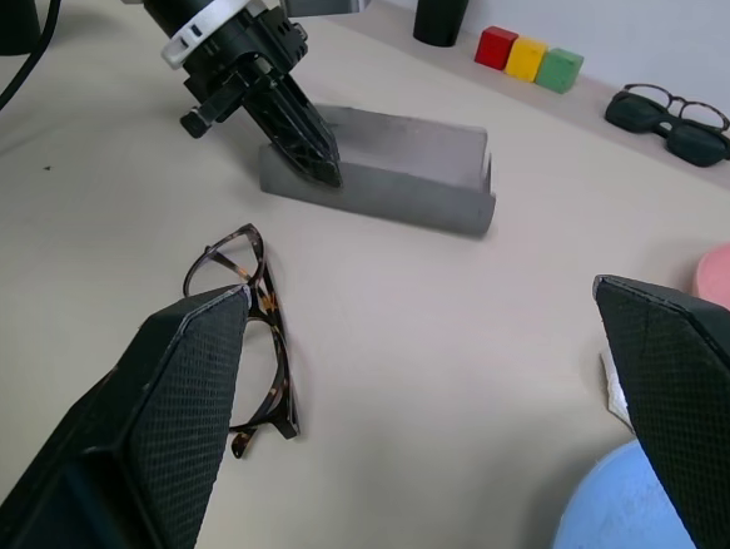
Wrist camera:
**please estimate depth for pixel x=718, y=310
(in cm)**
approx. 7.4 cm

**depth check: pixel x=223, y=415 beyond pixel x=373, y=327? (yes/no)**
no

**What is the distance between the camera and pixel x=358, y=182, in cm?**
approx. 32.1 cm

